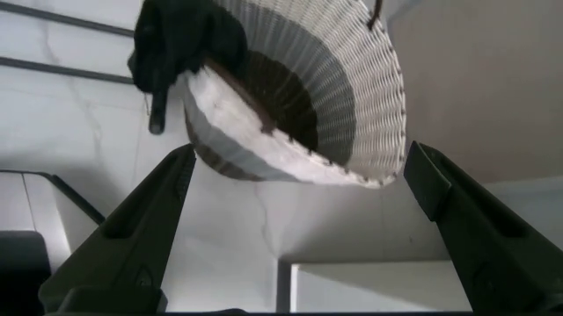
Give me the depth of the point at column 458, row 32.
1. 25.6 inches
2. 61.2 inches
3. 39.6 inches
3
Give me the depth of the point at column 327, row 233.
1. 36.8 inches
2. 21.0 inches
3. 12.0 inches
1
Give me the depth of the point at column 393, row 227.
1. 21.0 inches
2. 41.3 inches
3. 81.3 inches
2
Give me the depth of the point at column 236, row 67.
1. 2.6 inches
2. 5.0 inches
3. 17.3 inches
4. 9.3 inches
3
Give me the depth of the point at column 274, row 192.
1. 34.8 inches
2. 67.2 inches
1
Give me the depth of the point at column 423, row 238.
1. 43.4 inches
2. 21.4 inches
1
